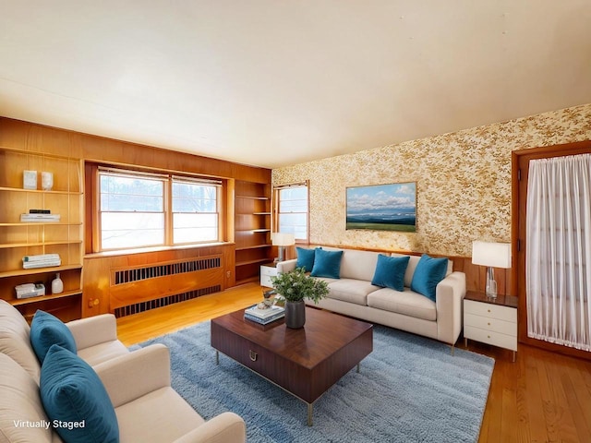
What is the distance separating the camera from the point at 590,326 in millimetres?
2598

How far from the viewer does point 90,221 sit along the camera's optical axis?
3.67 meters

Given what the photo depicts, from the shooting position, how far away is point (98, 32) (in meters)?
1.60

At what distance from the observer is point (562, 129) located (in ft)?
8.89

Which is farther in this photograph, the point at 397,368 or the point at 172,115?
the point at 172,115

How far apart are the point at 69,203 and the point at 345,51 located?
3.74 m

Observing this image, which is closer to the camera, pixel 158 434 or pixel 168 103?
pixel 158 434

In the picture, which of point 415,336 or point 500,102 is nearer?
point 500,102

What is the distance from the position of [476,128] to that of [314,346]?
3149 millimetres

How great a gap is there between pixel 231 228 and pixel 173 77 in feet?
11.0

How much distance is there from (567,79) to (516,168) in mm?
1078

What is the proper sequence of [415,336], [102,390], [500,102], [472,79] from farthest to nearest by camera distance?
[415,336]
[500,102]
[472,79]
[102,390]

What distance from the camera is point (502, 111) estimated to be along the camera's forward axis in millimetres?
2732

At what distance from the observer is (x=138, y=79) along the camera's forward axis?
2131 millimetres

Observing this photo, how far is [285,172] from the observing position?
5562mm

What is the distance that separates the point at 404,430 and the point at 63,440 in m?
1.80

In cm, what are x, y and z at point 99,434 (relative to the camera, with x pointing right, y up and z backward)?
(-68, -74, -92)

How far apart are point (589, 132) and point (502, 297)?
5.91ft

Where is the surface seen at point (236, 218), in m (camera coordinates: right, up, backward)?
(-1.17, 0.06, -5.34)

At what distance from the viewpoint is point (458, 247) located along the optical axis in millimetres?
3424

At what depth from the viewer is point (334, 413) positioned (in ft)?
6.13

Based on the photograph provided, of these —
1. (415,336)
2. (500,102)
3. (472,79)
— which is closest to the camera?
(472,79)

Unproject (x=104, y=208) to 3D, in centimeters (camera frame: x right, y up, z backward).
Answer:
(-272, 19, -382)
